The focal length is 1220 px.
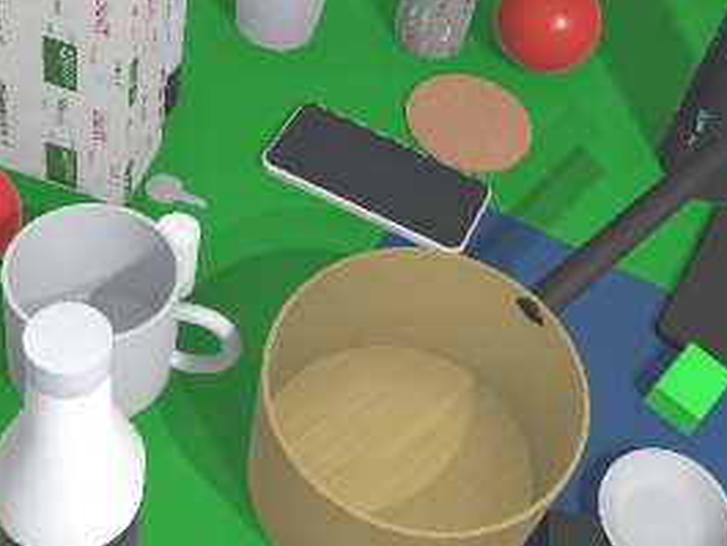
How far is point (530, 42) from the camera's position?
2.863 feet

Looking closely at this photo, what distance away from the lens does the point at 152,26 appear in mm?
690

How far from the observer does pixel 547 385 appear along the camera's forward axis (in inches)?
26.83

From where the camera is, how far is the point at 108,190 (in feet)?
2.516

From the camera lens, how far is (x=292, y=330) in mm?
666

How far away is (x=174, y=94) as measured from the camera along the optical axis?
2.691 ft

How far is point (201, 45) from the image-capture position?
0.873 m

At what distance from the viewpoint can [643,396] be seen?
2.484 ft
